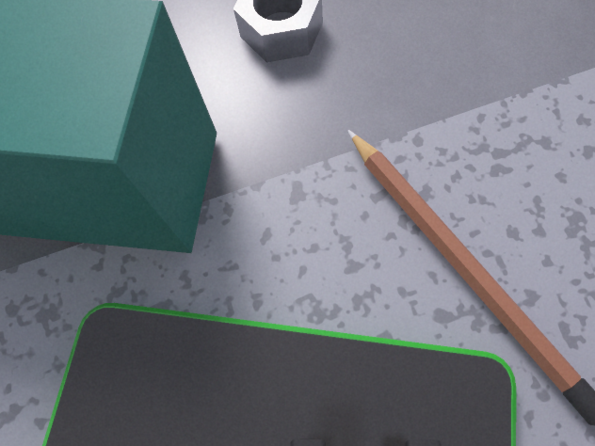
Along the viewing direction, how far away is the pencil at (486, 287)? 0.173 metres
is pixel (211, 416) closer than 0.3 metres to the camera yes
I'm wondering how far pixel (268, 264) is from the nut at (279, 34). 0.094 metres
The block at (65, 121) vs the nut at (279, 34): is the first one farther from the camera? no
